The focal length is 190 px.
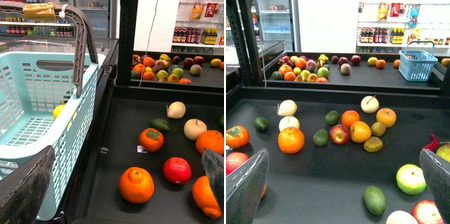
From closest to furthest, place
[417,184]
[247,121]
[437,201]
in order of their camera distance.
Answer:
[437,201] → [417,184] → [247,121]

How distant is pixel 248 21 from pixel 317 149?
2.448 ft

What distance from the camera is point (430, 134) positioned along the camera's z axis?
806 millimetres

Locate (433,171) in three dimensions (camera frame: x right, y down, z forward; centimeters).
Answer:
(4.6, 2.8, 9.1)

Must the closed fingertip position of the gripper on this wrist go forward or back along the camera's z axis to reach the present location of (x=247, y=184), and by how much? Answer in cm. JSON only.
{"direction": "back", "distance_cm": 2.6}

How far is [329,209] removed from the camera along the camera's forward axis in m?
0.505

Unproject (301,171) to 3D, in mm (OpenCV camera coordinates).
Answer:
(-122, 200, 609)

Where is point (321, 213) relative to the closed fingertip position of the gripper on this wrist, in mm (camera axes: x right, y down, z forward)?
(-48, 250, 392)

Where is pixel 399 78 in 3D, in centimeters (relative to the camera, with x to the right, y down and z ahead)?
(43.9, -24.1, 135.1)

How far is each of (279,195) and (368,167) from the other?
0.299 meters

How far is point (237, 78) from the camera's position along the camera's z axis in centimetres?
107.7

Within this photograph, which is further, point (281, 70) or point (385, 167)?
point (281, 70)

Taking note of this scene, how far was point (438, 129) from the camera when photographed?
838mm

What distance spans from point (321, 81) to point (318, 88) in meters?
0.098

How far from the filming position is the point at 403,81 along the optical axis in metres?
1.311

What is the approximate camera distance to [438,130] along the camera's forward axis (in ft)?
2.727

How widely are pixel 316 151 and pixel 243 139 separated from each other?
0.905ft

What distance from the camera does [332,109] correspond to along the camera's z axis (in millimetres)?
958

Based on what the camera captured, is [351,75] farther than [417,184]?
Yes

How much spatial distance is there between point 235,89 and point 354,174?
31.71 inches

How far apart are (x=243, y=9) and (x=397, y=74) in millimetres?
1076

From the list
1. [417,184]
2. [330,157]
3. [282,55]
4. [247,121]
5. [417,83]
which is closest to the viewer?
[417,184]

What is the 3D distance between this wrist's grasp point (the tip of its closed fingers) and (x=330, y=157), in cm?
58.6

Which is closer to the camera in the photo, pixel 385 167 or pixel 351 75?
pixel 385 167

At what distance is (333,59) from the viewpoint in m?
1.632

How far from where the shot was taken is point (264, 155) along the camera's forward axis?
9.1cm

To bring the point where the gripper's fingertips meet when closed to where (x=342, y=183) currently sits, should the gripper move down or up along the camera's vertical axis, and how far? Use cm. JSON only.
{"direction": "down", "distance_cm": 19.9}
